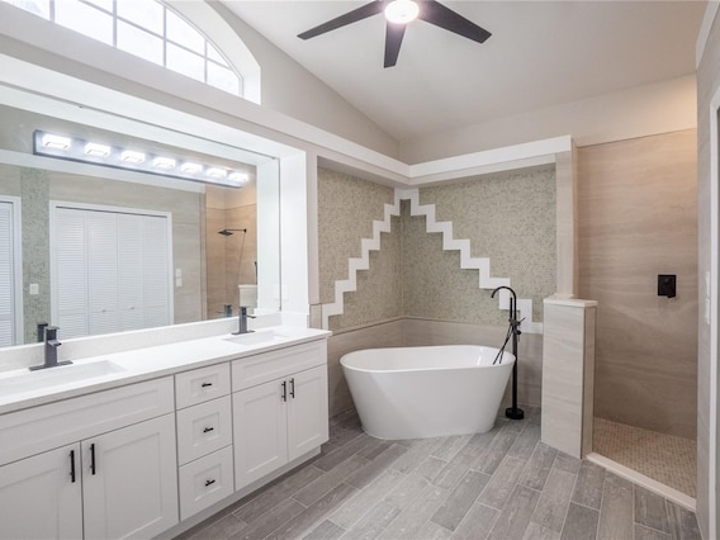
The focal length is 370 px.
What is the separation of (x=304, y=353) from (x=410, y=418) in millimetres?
1006

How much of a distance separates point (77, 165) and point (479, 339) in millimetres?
3439

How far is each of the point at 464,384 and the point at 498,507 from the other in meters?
0.87

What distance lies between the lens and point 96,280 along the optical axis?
2091 millimetres

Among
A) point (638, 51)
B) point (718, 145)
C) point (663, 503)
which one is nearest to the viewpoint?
point (718, 145)

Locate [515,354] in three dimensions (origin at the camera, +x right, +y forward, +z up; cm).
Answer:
(135, 316, -73)

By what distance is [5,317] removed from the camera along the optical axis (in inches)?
70.9

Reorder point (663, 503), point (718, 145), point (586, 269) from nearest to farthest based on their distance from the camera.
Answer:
1. point (718, 145)
2. point (663, 503)
3. point (586, 269)

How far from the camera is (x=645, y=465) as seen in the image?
2.40 m

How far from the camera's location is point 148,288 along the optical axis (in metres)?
2.31

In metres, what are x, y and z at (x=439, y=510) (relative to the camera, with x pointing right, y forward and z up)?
(0.44, 2.00, -1.32)

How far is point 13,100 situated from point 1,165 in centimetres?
33

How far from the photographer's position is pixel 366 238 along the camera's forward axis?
3659 millimetres

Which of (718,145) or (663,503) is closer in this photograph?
(718,145)

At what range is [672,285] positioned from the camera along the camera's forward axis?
273 cm

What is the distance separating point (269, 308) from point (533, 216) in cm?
249

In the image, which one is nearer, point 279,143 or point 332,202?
point 279,143

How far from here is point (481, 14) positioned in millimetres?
2364

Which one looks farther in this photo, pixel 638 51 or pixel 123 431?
pixel 638 51

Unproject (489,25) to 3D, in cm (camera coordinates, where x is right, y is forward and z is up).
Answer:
(88, 245, 165)

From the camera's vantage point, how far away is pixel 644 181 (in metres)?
2.85

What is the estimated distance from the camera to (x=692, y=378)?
271 cm

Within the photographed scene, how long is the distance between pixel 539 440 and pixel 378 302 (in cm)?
187
